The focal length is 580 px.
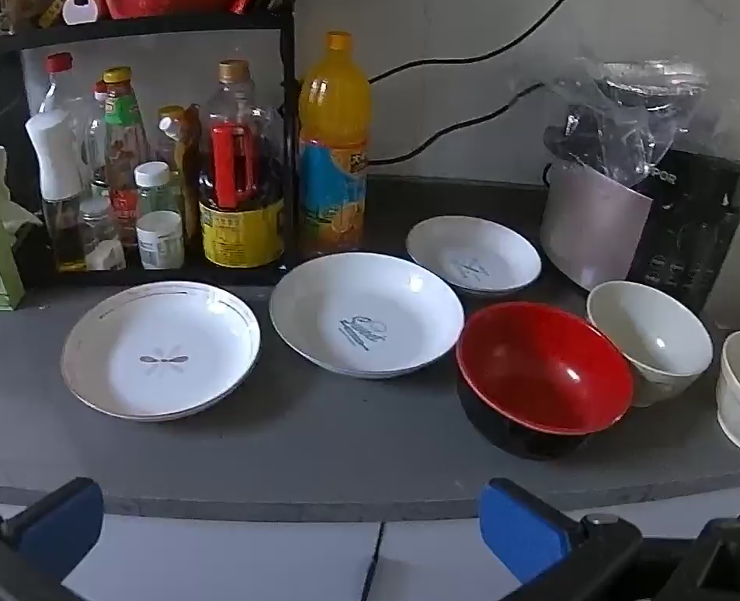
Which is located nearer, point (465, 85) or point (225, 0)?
point (225, 0)

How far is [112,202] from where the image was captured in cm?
65.7

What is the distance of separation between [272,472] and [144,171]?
373mm

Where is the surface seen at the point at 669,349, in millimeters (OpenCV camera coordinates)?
(352, 49, 607)

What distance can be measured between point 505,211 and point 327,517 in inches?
21.97

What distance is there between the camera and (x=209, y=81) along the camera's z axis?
2.405ft

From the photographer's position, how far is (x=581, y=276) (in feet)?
2.281

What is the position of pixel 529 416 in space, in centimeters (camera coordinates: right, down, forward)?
(15.3, 10.7, 52.6)

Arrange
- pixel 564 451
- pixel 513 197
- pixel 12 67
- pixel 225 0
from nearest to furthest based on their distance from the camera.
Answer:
pixel 564 451 < pixel 225 0 < pixel 12 67 < pixel 513 197

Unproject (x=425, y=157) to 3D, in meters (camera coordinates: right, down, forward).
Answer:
(0.085, -0.214, 0.842)

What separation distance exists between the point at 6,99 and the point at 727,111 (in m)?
0.925

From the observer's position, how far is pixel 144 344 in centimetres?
57.6

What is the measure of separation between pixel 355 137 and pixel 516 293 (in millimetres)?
281

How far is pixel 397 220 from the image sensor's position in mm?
836

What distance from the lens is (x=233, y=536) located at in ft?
1.613

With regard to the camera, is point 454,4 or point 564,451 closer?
point 564,451

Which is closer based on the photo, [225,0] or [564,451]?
[564,451]

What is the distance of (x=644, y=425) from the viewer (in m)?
0.561

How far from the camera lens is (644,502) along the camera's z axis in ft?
1.696

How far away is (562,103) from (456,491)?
0.598m

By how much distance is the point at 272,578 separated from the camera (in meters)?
0.548

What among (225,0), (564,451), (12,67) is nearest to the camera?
(564,451)

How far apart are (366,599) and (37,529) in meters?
0.597
